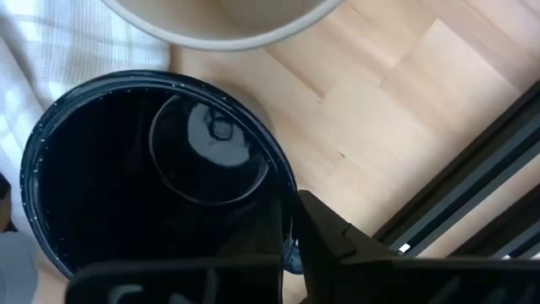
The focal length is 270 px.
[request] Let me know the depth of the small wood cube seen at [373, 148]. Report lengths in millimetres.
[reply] I can't find the small wood cube in this picture.
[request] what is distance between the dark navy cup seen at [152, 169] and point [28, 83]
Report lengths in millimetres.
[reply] roughly 68 mm
